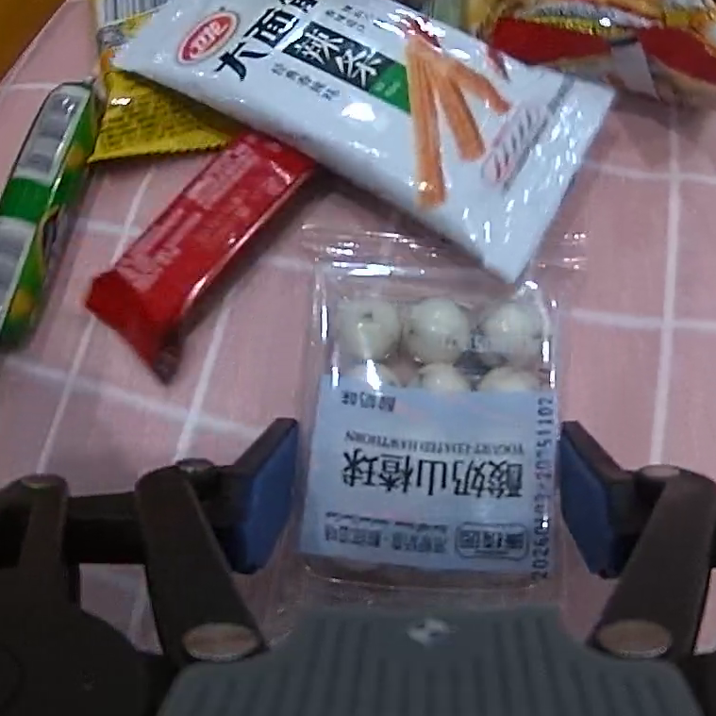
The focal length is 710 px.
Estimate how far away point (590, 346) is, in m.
0.176
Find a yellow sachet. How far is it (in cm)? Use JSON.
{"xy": [166, 118], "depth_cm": 19.8}
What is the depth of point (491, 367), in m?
0.148
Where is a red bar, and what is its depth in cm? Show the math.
Location: (205, 230)
Endpoints: (122, 340), (269, 137)
Span in pixels = sqrt((269 - 122)^2 + (340 - 137)^2) = 251 px
Physical span ≈ 6.7 cm
Depth = focal length * physical span / span in pixels = 710 * 6.7 / 251 = 19.0 cm
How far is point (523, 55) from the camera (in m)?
0.202
